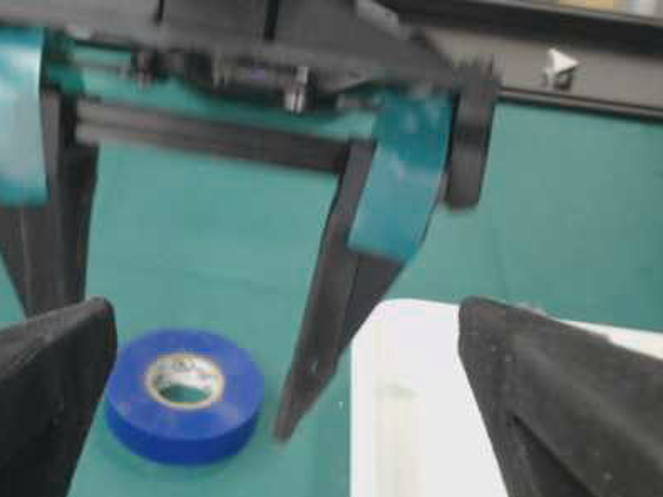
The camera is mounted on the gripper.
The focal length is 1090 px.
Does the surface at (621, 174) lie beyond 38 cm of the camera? Yes.
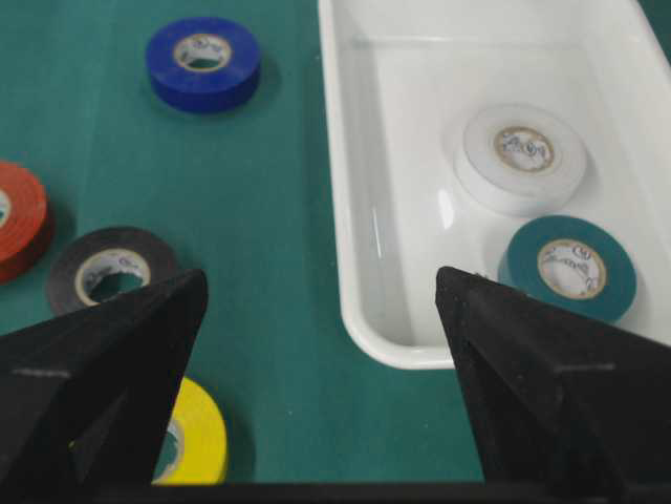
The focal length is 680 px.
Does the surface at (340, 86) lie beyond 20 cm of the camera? Yes.
